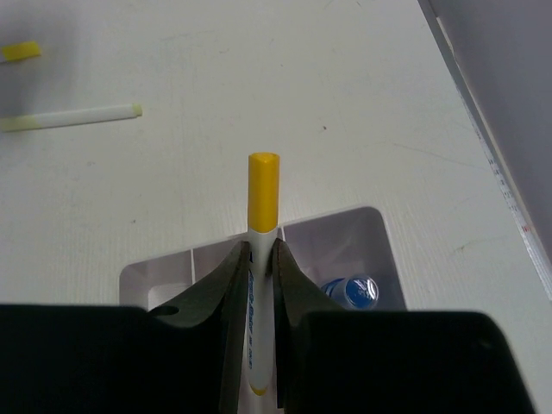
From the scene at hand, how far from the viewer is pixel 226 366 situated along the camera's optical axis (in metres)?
0.076

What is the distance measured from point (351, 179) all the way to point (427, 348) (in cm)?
30.3

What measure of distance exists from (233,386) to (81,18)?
42.3 centimetres

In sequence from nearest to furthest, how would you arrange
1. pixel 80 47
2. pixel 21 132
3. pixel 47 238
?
pixel 47 238
pixel 21 132
pixel 80 47

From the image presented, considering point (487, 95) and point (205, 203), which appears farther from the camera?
point (487, 95)

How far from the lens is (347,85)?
0.368 metres

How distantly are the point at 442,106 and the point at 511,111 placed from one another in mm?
72

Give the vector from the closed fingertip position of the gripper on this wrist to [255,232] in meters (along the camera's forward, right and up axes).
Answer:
(-0.010, -0.002, 0.008)

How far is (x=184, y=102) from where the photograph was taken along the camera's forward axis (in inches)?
13.25

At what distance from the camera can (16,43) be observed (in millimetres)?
340

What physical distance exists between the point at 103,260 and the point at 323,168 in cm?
21.0

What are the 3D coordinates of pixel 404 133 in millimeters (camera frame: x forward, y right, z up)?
(353, 134, 83)

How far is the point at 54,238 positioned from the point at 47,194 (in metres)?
0.042

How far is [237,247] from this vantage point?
135mm

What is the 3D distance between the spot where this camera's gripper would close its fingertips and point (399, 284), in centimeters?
6.5

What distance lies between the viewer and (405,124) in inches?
14.08

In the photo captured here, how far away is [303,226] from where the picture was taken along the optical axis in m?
0.180

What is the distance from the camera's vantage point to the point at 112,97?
329 mm

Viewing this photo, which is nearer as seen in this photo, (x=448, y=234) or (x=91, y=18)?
(x=448, y=234)

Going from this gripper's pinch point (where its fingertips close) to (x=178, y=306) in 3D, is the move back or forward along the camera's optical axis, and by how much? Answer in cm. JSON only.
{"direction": "back", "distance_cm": 7.2}

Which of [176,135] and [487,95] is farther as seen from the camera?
[487,95]

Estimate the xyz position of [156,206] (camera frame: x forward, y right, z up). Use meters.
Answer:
(0.295, -0.105, 0.005)

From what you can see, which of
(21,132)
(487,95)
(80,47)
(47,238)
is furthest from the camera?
(487,95)

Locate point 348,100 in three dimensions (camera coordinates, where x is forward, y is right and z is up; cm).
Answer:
(36.1, 7.8, 11.9)

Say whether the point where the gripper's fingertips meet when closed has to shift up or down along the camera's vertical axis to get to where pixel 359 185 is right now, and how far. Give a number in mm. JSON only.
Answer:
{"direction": "up", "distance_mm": 42}

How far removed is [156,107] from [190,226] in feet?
0.425

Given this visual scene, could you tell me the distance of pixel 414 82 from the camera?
0.380 metres
